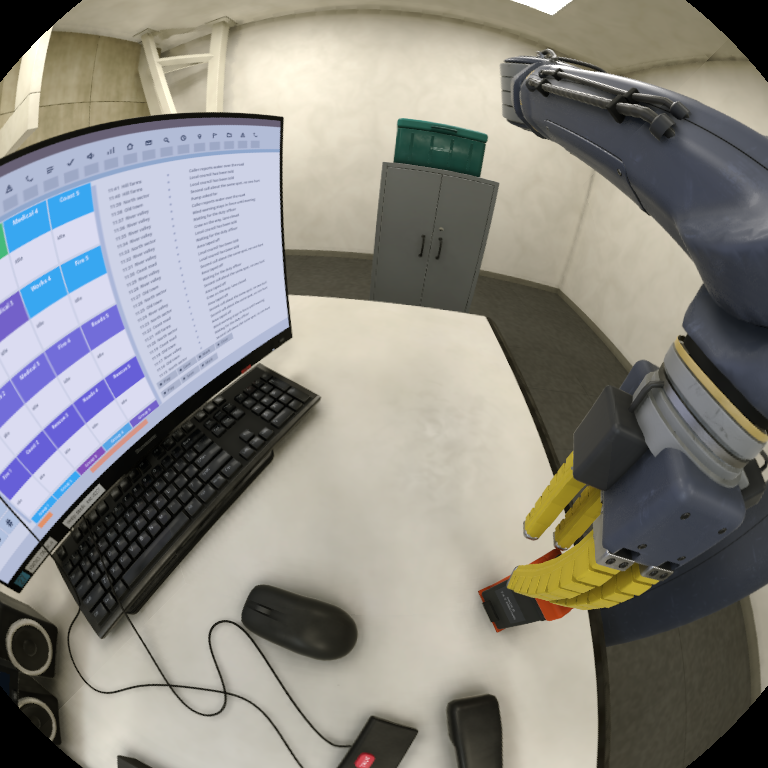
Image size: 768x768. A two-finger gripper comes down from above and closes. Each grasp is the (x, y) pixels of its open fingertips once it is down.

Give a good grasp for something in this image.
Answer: [[287, 658], [312, 589]]

